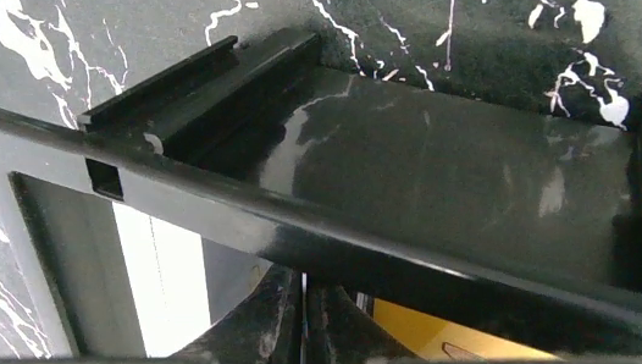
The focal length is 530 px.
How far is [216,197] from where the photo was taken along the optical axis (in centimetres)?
7.9

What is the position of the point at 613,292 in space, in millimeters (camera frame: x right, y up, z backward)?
(35, -13, -63)

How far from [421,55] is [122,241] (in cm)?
9.0

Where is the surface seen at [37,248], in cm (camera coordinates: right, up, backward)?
(-6.4, -1.5, -11.6)

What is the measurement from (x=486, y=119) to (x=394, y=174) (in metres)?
0.04

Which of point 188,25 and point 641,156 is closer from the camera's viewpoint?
point 641,156

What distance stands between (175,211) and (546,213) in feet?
0.21

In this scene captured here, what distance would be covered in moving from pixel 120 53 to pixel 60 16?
26 millimetres

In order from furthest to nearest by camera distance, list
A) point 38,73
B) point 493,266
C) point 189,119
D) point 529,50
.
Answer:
1. point 38,73
2. point 529,50
3. point 189,119
4. point 493,266

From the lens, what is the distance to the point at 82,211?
121mm

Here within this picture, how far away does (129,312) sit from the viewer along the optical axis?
15.0 centimetres

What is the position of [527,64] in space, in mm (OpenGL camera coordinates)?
(49, 28, -126)

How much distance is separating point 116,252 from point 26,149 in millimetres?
50

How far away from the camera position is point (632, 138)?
117 mm

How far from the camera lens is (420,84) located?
13.9 centimetres

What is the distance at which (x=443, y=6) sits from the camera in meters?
0.13

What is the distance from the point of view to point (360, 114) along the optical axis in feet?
0.40

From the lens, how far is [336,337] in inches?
3.38

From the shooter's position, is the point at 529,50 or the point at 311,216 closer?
the point at 311,216

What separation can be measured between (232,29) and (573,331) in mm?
124

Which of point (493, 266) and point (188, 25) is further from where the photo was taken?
point (188, 25)

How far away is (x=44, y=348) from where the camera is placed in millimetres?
333

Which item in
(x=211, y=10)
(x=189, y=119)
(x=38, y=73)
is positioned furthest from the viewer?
(x=38, y=73)
